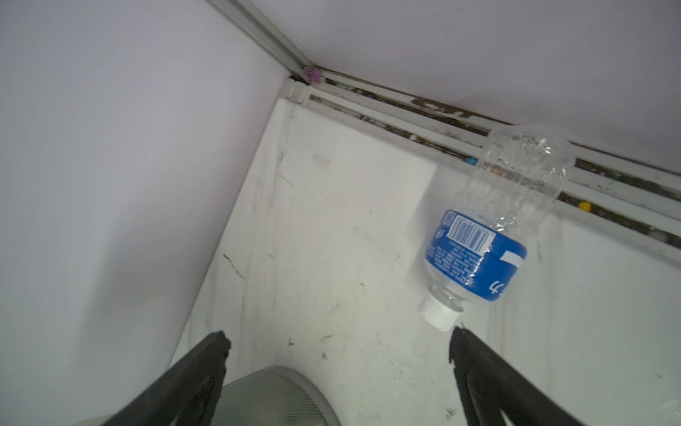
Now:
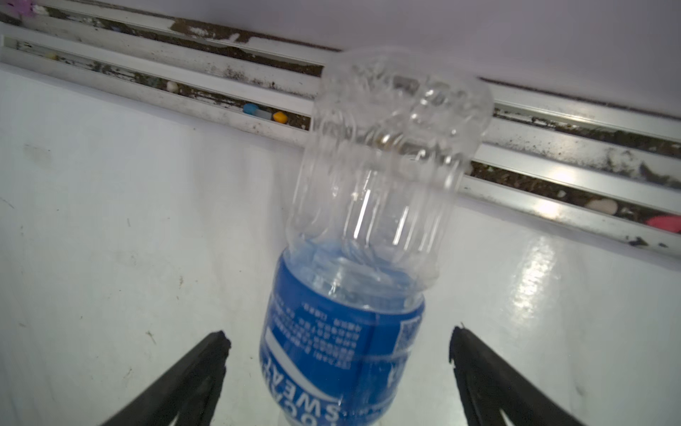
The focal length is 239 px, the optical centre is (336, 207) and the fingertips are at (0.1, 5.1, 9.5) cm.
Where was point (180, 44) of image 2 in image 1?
[412, 111]
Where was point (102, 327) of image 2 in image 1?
[327, 271]
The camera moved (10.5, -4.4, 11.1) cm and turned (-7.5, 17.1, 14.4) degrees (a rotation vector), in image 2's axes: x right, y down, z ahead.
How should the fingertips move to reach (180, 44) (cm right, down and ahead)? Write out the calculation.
Match in image 1: (412, 111)
Lens distortion: small
Corrected for the turn = (412, 111) rotated by (7.5, -17.1, -14.4) degrees = (311, 69)
Parallax in x = 311 - 180 = 131 px
Pixels from centre = 311 - 336 = -25 px
Depth = (focal length × move right - pixels from centre × move ahead) / parallax = (239 × 10.5 - (-25) × 11.1) / 131 = (2509.5 - (-277.5)) / 131 = 2787 / 131 = 21.3 cm
Right of the camera ≈ -14.0 cm
Down from the camera ≈ -13.6 cm
From the fingertips = (right, down, depth) - fingertips = (-14.0, -13.6, 21.3) - (0.1, 5.1, 9.5) = (-14.1, -18.7, 11.8) cm
Would closing now pinch that exact spot? no
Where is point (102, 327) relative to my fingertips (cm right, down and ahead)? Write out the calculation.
Match in image 1: (327, 271)
Lens distortion: small
Corrected for the turn = (327, 271) rotated by (7.5, -17.1, -14.4) degrees = (268, 250)
Parallax in x = 268 - 102 = 166 px
Pixels from centre = 268 - 336 = -68 px
Depth = (focal length × move right - pixels from centre × move ahead) / parallax = (239 × 10.5 - (-68) × 11.1) / 166 = (2509.5 - (-754.8)) / 166 = 3264.3 / 166 = 19.7 cm
Right of the camera ≈ -19.3 cm
Down from the camera ≈ 9.2 cm
From the fingertips = (right, down, depth) - fingertips = (-19.3, 9.2, 19.7) - (0.1, 5.1, 9.5) = (-19.4, 4.1, 10.2) cm
Would closing now pinch that exact spot? no
